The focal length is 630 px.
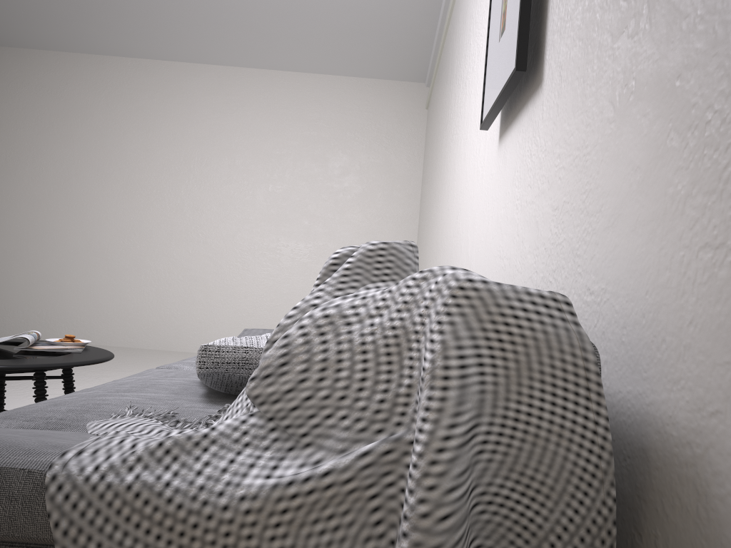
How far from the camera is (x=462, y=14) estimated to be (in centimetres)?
393

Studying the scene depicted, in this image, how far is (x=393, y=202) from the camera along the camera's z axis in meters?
7.06

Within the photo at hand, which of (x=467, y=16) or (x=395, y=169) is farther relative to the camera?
(x=395, y=169)

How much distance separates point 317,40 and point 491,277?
4.76m

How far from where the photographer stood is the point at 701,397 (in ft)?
2.34

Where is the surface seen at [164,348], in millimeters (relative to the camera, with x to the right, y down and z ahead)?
(-2482, 811, 6939)

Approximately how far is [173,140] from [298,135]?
138cm

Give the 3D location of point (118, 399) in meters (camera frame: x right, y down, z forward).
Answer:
(-0.60, 0.27, 1.39)

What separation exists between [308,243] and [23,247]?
3132mm

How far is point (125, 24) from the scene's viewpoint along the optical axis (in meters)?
6.16

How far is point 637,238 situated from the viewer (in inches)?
36.6

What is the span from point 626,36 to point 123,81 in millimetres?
7111

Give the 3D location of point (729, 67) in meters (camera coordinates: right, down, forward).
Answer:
(0.38, -0.23, 0.71)

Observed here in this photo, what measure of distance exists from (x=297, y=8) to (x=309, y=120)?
5.47 ft

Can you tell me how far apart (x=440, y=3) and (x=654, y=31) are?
468 centimetres

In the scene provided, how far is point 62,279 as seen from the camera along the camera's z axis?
695 centimetres

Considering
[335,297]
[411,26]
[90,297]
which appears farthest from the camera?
[90,297]

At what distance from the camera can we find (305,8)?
18.0ft

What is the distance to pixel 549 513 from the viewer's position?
0.77m

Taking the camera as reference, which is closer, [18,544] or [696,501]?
[696,501]

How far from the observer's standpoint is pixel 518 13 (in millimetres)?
1670

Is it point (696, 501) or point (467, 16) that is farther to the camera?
point (467, 16)

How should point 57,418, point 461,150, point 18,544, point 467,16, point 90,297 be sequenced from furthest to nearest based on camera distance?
point 90,297, point 467,16, point 461,150, point 57,418, point 18,544
